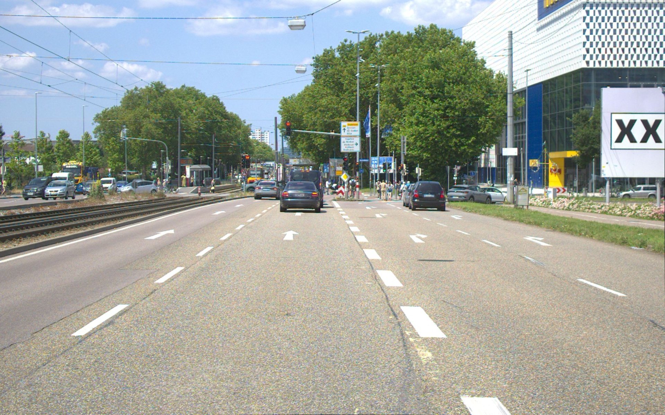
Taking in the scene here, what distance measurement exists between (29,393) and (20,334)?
3005mm

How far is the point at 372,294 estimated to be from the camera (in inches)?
624

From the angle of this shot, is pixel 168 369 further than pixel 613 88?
No

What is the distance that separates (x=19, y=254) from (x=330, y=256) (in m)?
5.92

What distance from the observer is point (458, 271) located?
2000 centimetres

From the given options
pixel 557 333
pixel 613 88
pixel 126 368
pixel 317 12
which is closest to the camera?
pixel 126 368

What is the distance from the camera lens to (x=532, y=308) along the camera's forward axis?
14.5 meters

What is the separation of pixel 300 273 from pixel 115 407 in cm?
1117

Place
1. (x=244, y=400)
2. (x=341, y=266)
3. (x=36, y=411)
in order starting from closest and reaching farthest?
(x=36, y=411) → (x=244, y=400) → (x=341, y=266)

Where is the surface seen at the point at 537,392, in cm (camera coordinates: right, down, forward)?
(150, 137, 861)

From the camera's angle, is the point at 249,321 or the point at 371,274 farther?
the point at 371,274

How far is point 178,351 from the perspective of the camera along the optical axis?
10441 millimetres

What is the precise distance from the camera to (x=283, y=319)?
12712mm

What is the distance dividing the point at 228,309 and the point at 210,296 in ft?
4.86

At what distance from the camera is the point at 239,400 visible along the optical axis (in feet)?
26.4

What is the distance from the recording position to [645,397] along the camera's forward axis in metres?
8.44

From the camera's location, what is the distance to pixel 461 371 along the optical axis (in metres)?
9.50

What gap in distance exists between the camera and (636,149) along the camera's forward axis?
56173mm

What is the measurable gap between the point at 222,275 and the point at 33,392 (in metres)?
9.96

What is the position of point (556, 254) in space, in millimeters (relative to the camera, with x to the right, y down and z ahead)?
(4839, 1079, 25387)

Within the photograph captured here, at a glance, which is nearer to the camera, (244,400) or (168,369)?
(244,400)

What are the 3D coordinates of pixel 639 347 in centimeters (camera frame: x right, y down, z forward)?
(286, 133, 1097)

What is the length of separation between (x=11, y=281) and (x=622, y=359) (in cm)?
968
